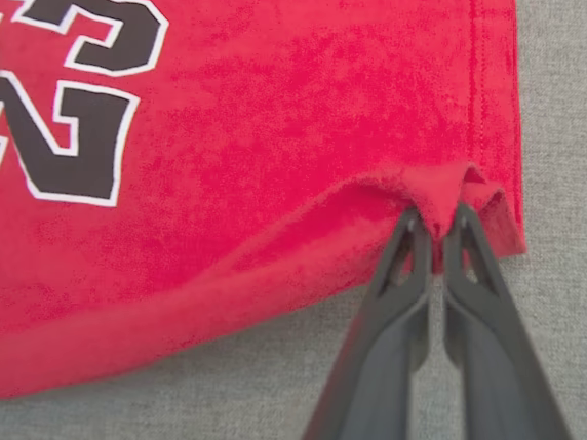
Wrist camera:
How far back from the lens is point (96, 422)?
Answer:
The depth is 0.197 metres.
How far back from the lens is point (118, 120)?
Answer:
The depth is 0.208 metres.
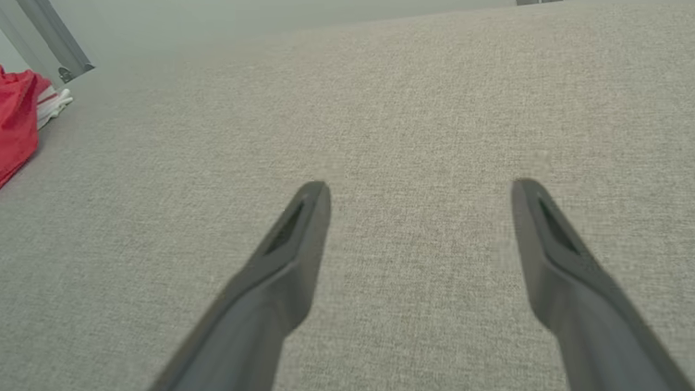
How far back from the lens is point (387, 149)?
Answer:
The depth is 0.292 metres.
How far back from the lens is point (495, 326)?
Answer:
The depth is 0.193 metres.
